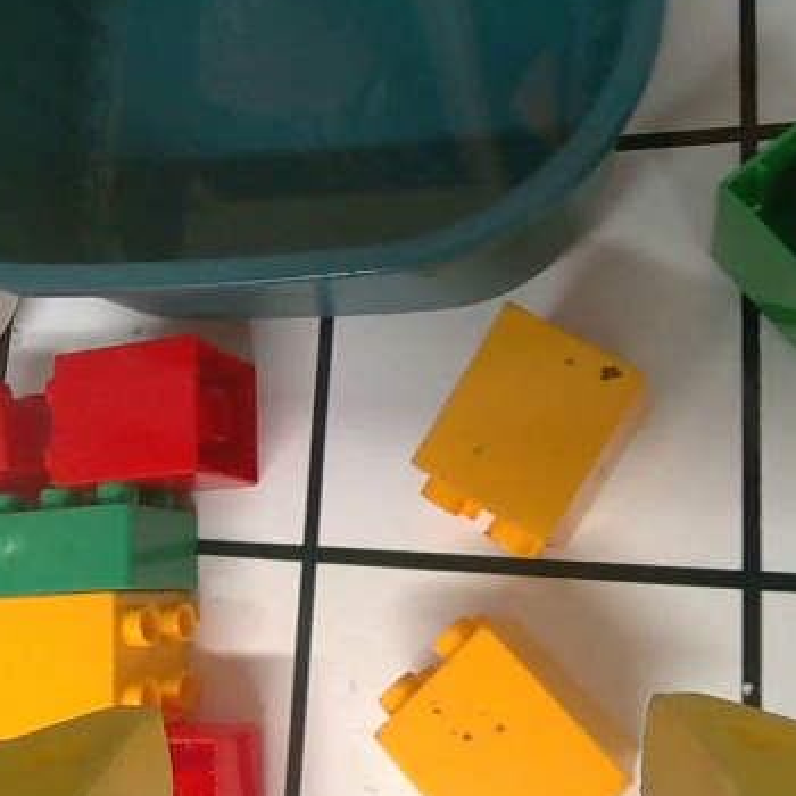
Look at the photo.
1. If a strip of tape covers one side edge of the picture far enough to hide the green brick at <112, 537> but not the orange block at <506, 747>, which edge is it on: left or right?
left
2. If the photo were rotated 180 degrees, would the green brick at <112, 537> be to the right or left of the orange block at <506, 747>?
right
